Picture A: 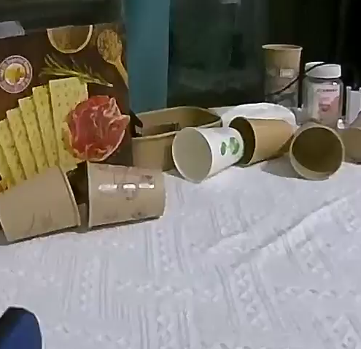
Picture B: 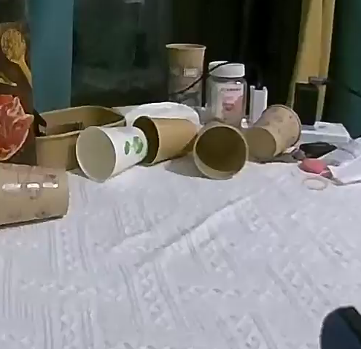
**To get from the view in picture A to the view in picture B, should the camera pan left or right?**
right

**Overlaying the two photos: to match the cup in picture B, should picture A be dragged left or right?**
left

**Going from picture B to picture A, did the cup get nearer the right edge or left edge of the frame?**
right edge

